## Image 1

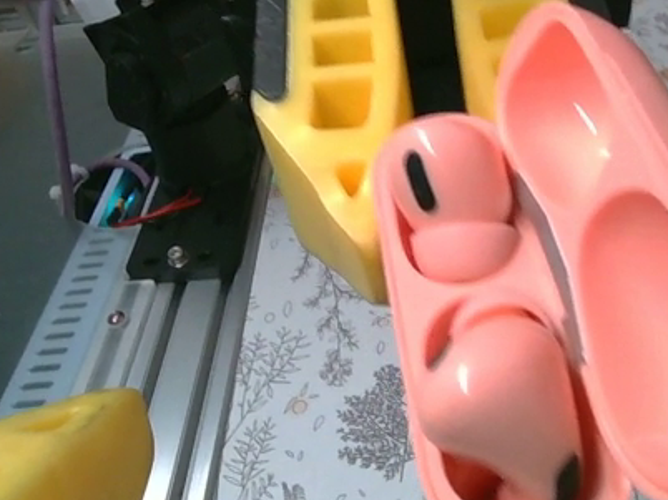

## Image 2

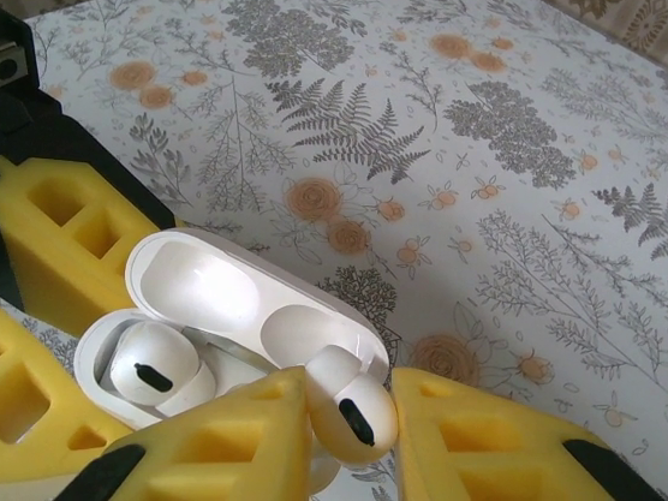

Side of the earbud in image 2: left.
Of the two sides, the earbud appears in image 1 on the right.
